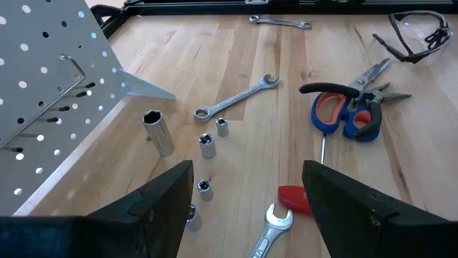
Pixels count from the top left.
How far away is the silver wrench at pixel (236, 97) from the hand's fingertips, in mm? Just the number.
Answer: 226
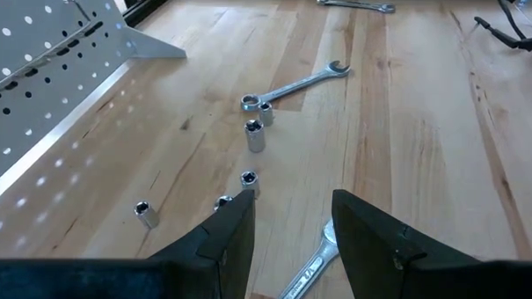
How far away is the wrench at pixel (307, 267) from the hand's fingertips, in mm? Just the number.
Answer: 95
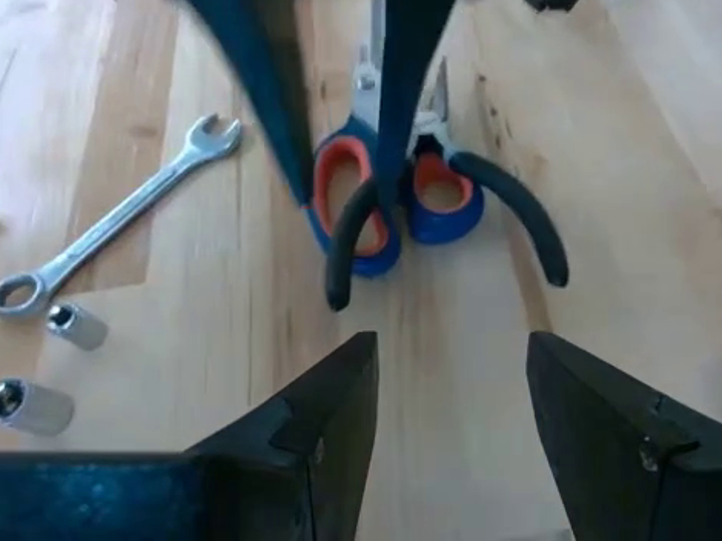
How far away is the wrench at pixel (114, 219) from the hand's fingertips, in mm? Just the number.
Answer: 207
